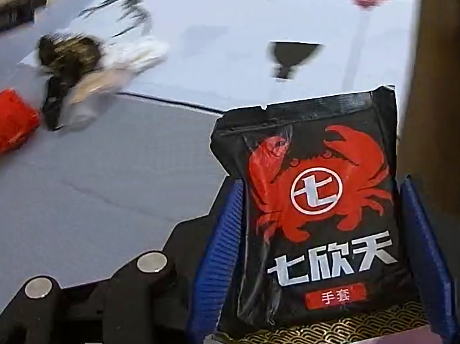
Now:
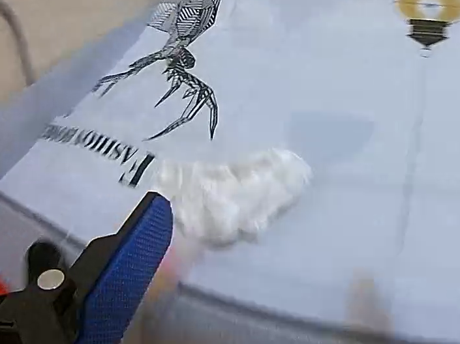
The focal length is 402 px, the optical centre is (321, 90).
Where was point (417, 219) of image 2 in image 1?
[232, 66]
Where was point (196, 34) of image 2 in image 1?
out of view
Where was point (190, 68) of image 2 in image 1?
[137, 3]
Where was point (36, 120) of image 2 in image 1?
[46, 29]
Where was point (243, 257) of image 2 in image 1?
[151, 79]
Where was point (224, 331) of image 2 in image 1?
[137, 106]
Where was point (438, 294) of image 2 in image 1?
[231, 93]
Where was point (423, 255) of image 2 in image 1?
[230, 79]
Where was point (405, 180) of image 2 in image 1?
[232, 52]
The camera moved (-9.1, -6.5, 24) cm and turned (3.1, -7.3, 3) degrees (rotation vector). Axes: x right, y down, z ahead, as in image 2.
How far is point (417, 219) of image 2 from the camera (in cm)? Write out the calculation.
Match in image 1: (232, 66)
Lens distortion: too large to triangulate
Estimated depth ≈ 19.5 cm
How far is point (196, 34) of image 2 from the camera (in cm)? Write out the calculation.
Match in image 1: out of view, so can't triangulate
Estimated depth ≈ 37.1 cm
